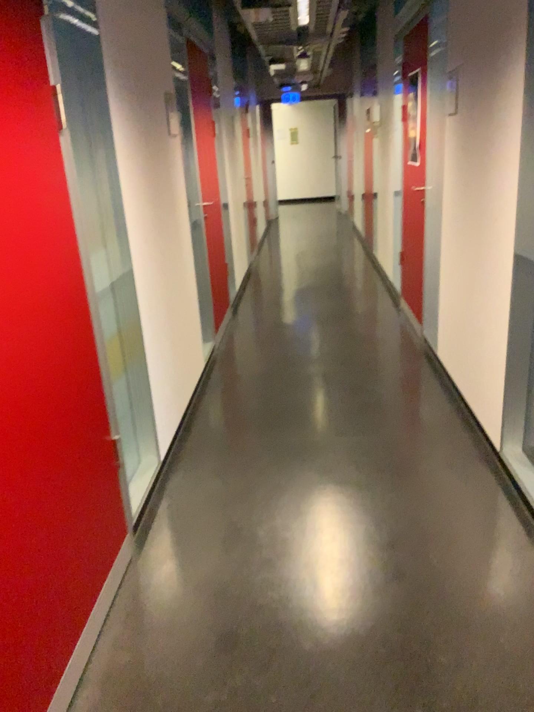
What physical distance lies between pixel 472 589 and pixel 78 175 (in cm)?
194

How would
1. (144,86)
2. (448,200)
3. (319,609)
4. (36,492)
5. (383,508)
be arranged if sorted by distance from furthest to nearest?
(448,200) → (144,86) → (383,508) → (319,609) → (36,492)

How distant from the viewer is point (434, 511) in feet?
7.75

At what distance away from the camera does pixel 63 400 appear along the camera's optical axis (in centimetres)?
171

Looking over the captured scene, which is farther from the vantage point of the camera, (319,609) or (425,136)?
(425,136)

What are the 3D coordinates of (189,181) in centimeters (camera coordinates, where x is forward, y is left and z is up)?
(387, 50, 109)

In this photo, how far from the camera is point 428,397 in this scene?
341cm

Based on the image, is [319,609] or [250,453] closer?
[319,609]

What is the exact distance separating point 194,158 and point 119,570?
2738mm

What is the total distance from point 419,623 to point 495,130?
1871 mm

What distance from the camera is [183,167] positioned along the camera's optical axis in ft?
12.4

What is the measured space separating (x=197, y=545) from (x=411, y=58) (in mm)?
3491

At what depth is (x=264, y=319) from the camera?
4.97 m

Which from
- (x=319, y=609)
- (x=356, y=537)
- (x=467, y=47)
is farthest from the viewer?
(x=467, y=47)

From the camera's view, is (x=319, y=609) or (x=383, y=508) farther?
(x=383, y=508)

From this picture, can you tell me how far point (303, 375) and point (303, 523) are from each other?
156 centimetres

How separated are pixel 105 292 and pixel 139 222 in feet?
1.72

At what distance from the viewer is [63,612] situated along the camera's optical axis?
5.37 ft

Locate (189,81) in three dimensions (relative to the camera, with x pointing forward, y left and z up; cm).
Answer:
(380, 49, 171)

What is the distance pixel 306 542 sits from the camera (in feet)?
7.30

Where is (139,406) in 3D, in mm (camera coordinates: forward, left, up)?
(2570, 547, -250)

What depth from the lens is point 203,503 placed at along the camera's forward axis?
252 cm

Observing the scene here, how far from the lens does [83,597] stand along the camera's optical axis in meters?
1.80
